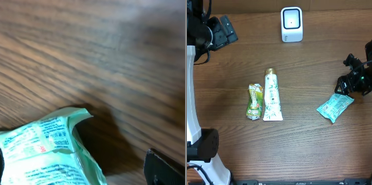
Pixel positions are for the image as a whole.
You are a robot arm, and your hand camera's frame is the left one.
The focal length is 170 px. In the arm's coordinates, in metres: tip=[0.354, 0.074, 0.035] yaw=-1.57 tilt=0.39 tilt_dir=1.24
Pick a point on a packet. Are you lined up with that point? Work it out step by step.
Packet: pixel (45, 153)
Spot straight below the gripper: (93, 123)
Offset right in the picture ≈ -0.030 m
Offset up in the picture ≈ -0.020 m
Picture right, in the arm's axes = (cos(yaw), sin(yaw)) = (cos(-1.57), sin(-1.57)) = (0.001, -1.000)
Picture up, in the arm's axes = (-sin(yaw), cos(yaw)) = (1.000, 0.001)
Move = offset right * picture right + offset up * picture up = -0.030 * (0.001, -1.000) + (-0.020) * (1.000, 0.001) = (-0.020, 0.030) m
Target = tip + move = (0.354, 0.074) + (-0.020, 0.030) = (0.334, 0.104) m
Distance to move = sqrt((-0.020)^2 + 0.030^2) = 0.036 m
Lined up (within 0.02 m)? 0.036 >= 0.02, so no
